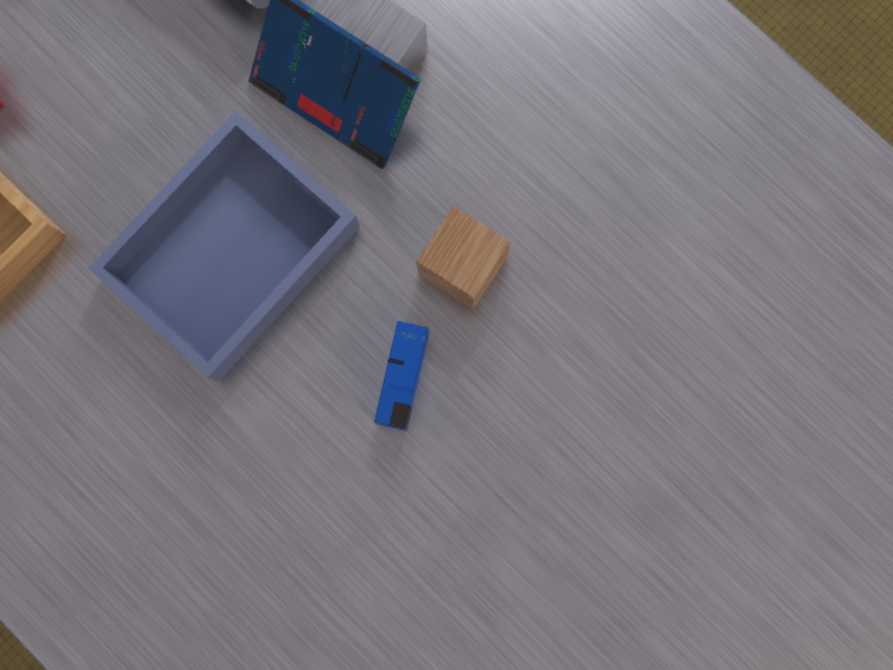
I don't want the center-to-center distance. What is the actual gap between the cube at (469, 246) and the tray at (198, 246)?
5.0 cm.
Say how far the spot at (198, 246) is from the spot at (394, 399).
16.6 cm.
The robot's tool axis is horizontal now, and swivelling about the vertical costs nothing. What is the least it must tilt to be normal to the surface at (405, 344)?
90 degrees.
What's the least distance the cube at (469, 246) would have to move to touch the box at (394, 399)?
2.8 cm.
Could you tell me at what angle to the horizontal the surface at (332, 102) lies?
52 degrees.
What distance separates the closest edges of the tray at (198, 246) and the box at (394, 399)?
6.3 cm.
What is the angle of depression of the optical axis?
82 degrees.
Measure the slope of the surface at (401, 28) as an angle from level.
0 degrees.
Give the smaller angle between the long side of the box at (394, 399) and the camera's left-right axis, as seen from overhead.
77 degrees.
